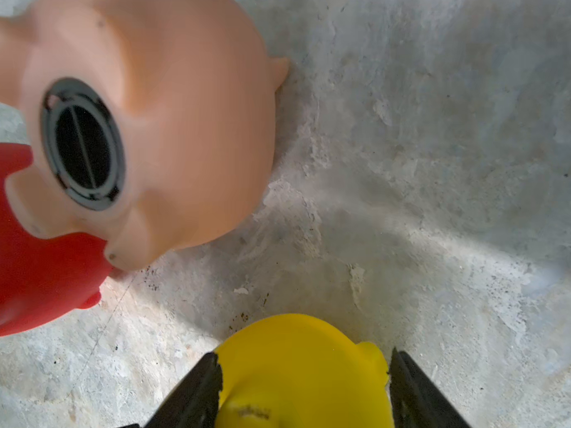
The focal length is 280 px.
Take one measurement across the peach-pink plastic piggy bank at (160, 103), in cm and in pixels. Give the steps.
True span ≈ 12.3 cm
Opposite edges: (29, 140), (288, 68)
Apparent span = √((288 - 29)² + (140 - 68)²) = 269 px
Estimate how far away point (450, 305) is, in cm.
14.8
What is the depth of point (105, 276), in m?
0.213
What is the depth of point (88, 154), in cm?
10.5
